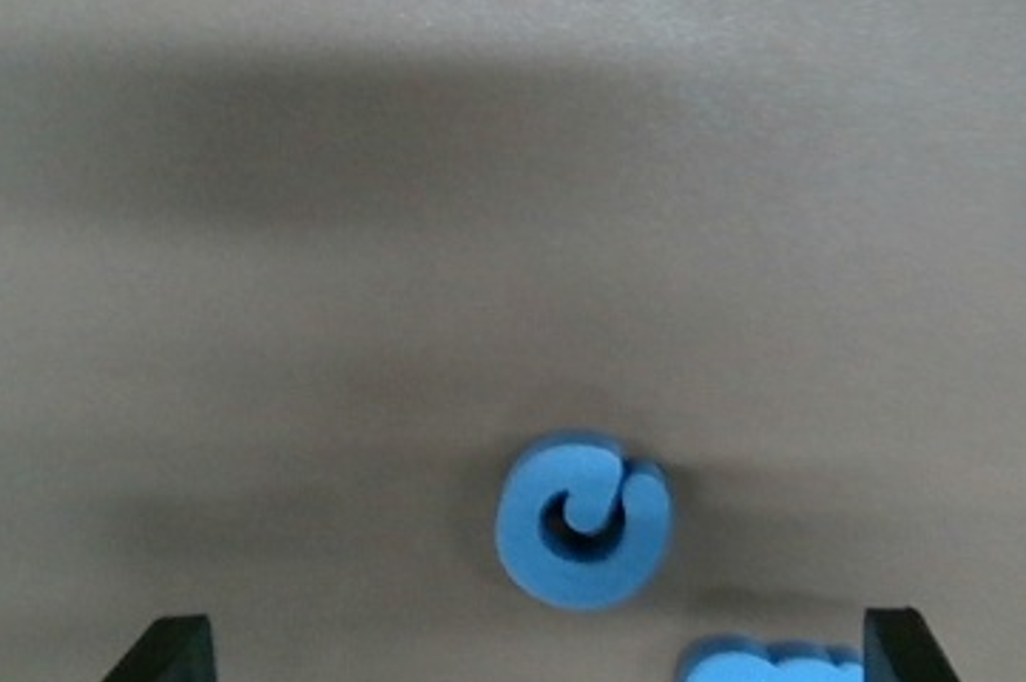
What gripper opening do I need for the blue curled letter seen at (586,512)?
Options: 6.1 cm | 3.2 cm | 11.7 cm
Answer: 3.2 cm
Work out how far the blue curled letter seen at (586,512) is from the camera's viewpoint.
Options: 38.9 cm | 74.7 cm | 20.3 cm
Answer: 20.3 cm
